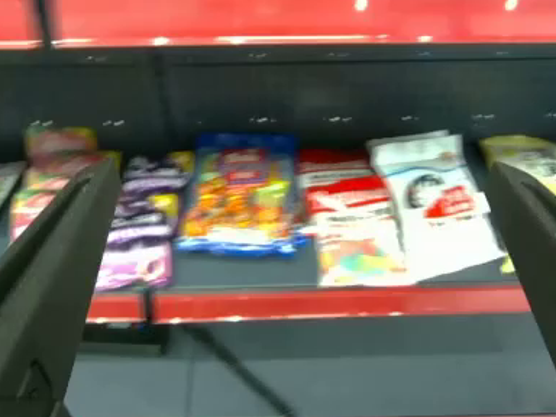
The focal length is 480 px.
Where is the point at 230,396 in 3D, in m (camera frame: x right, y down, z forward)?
(-0.095, 0.375, 0.955)

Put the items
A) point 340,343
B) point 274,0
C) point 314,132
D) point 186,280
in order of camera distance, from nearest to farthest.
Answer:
1. point 274,0
2. point 186,280
3. point 314,132
4. point 340,343

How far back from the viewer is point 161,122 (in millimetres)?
796

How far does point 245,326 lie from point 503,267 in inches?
22.06

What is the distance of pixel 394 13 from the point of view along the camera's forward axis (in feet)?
1.154

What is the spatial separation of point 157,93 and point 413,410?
2.518ft

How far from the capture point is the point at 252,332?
103.1 cm

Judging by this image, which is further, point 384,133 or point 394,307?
point 384,133

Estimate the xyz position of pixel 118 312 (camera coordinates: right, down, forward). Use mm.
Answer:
(-222, 144, 656)

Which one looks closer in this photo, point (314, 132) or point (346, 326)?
point (314, 132)

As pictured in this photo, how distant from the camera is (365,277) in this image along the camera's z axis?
658 mm

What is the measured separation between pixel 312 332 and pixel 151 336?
341 mm

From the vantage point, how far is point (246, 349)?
1008 mm

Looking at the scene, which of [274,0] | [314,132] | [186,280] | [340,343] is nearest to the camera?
[274,0]

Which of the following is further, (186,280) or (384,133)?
(384,133)

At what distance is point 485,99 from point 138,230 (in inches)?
23.59

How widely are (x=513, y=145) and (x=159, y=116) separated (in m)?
0.609

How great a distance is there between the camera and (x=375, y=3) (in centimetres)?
34.8

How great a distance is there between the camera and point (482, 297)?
26.51 inches

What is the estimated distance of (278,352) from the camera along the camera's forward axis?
1.007 m

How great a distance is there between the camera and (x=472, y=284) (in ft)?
2.184

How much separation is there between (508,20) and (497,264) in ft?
1.357

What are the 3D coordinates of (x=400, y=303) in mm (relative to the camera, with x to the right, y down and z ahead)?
(170, 133, 669)
